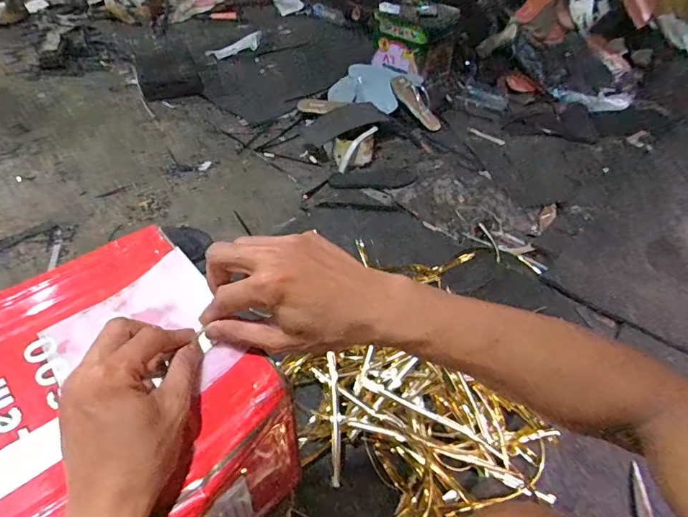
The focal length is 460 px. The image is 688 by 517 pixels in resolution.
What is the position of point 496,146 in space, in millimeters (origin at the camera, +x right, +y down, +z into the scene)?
(488, -359, 1478)

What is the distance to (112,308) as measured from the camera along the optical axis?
0.401m

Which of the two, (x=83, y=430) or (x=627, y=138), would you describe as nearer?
(x=83, y=430)

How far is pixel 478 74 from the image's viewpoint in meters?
1.595

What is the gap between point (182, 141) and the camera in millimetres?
1424

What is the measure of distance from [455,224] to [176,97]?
1.083 m

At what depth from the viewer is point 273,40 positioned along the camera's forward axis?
73.03 inches

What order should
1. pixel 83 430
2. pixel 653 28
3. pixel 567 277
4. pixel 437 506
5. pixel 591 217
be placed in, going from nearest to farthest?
pixel 83 430 < pixel 437 506 < pixel 567 277 < pixel 591 217 < pixel 653 28

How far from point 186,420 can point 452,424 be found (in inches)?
20.62

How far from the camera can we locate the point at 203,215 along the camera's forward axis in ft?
3.925

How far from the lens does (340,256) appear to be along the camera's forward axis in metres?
0.347

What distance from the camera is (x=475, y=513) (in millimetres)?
697

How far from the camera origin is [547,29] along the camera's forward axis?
153.0 cm

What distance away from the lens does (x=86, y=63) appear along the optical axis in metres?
1.701

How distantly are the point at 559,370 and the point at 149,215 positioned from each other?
108.1 cm

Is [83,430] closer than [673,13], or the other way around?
[83,430]

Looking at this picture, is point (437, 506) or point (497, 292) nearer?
point (437, 506)

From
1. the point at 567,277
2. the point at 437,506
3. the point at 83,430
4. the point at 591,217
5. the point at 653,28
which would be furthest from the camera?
the point at 653,28

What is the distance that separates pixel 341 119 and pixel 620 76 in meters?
0.960

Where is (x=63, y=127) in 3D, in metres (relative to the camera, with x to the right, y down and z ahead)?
(-0.885, -0.412, 1.439)

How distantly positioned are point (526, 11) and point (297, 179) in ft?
3.240

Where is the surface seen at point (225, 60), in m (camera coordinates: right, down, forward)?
(-0.455, -0.761, 1.766)

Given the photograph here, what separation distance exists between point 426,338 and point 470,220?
90.5cm
